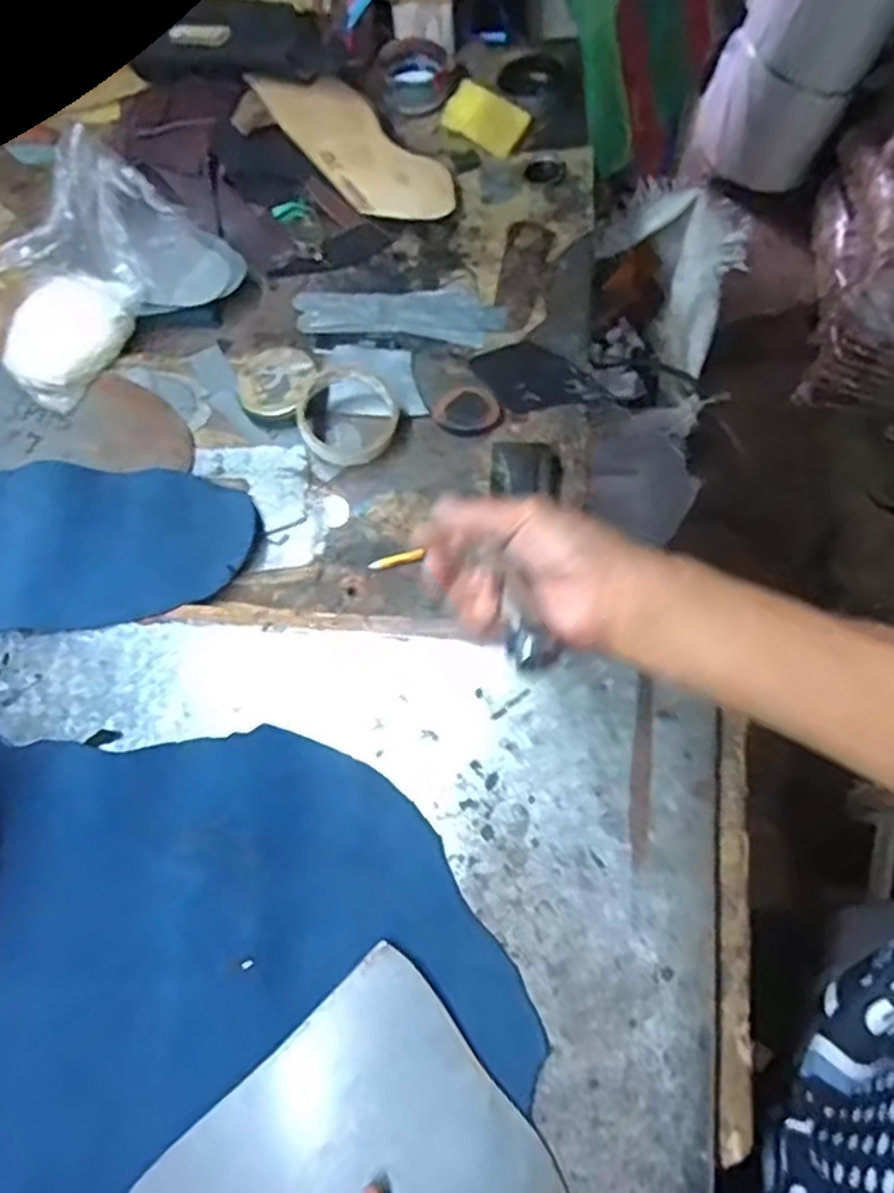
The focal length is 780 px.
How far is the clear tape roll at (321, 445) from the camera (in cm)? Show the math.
Opposite edges: (295, 417), (400, 417)
Physical span: about 9.2 cm
Span in the image = 400 - 295 = 105 px
Depth = focal length * physical span / span in the image = 780 * 9.2 / 105 = 68.3 cm
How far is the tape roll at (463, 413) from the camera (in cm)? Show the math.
Opposite edges: (431, 412), (503, 412)
Physical span: about 6.3 cm
Span in the image = 503 - 431 = 72 px
Depth = focal length * physical span / span in the image = 780 * 6.3 / 72 = 68.2 cm
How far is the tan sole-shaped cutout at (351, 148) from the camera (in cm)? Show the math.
Opposite edges: (267, 79), (438, 221)
Physical span: about 22.7 cm
Span in the image = sqrt((438 - 267)^2 + (221 - 79)^2) = 222 px
Depth = focal length * physical span / span in the image = 780 * 22.7 / 222 = 79.8 cm
